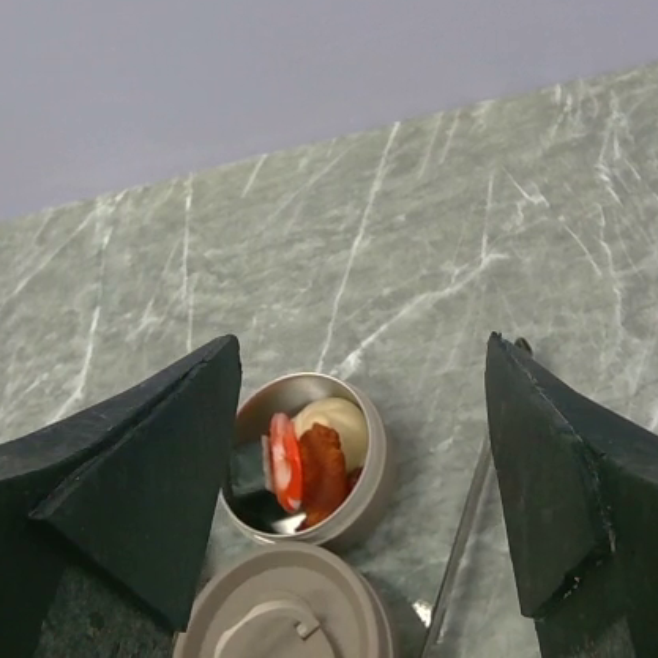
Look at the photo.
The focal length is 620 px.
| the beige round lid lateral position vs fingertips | 4.3 centimetres to the left |
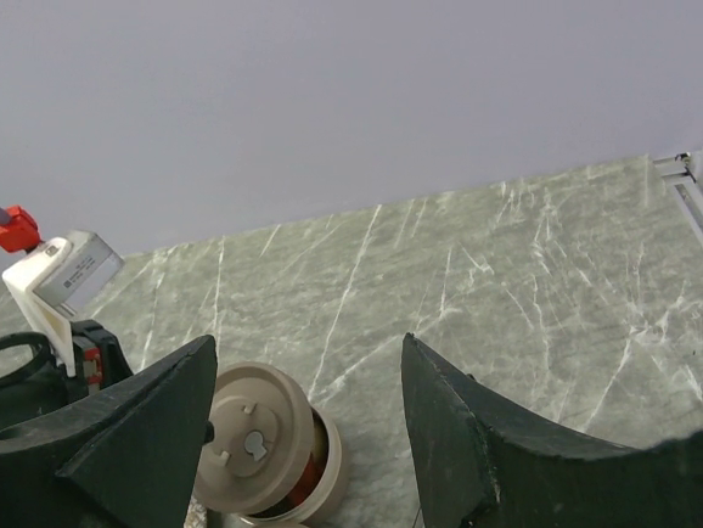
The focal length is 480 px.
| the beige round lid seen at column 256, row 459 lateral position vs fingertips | 4.6 centimetres to the left |
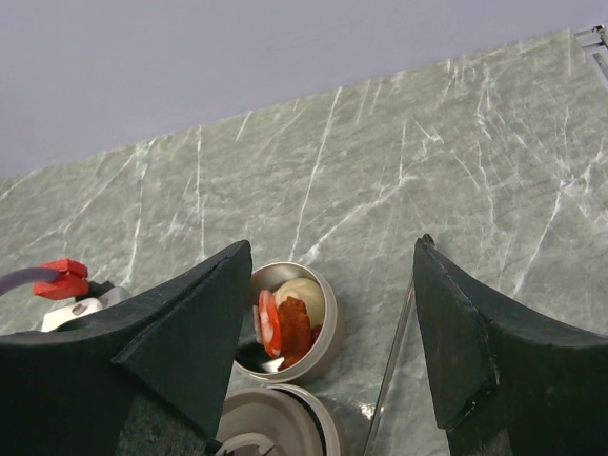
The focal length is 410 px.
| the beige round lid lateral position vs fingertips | 6.1 centimetres to the left |
